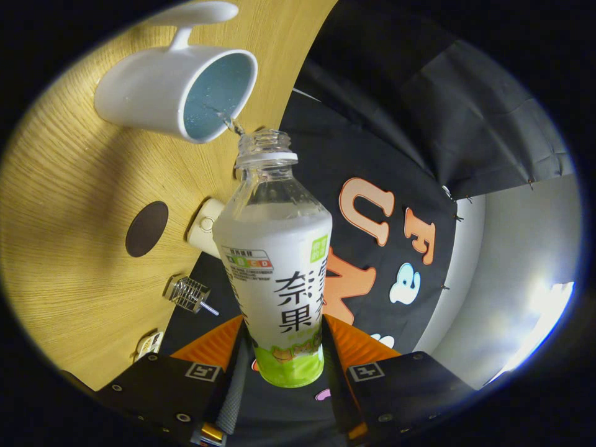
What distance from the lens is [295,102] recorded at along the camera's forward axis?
2.743 feet

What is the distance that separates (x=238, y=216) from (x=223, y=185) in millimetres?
444

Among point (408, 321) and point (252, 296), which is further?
point (408, 321)

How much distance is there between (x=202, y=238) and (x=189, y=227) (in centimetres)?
4.9

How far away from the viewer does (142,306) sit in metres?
0.295

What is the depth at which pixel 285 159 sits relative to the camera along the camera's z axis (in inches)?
3.44

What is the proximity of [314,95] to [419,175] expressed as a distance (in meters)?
0.781

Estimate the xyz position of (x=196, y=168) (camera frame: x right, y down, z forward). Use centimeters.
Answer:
(-16.8, -10.7, 29.9)

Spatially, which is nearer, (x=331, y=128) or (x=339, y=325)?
(x=339, y=325)

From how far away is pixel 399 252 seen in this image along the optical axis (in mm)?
849

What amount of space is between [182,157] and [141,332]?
47.0 cm

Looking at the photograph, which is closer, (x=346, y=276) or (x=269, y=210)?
(x=269, y=210)

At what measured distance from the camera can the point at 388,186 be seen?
90.2 cm

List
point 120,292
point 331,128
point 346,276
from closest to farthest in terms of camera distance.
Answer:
1. point 120,292
2. point 346,276
3. point 331,128

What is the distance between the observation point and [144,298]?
293mm

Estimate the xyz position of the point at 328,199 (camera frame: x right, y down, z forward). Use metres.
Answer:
(0.119, -0.106, 0.775)

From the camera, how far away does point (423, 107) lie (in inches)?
24.93

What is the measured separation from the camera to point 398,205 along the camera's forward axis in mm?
901

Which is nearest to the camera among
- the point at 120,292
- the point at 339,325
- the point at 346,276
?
the point at 339,325

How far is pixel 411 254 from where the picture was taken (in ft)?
2.896

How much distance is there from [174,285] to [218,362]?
0.433 meters

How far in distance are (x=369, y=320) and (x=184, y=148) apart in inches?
35.28

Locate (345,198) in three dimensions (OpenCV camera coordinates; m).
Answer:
(0.191, -0.114, 0.800)
